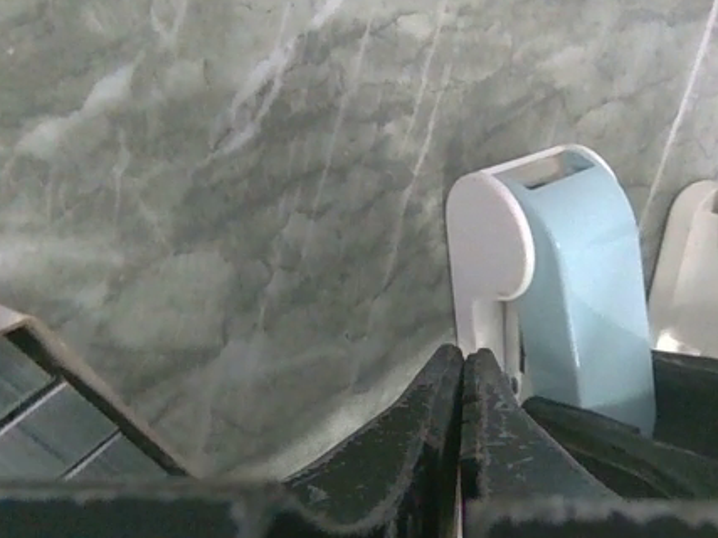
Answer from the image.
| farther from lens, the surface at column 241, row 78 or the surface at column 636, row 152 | the surface at column 636, row 152 |
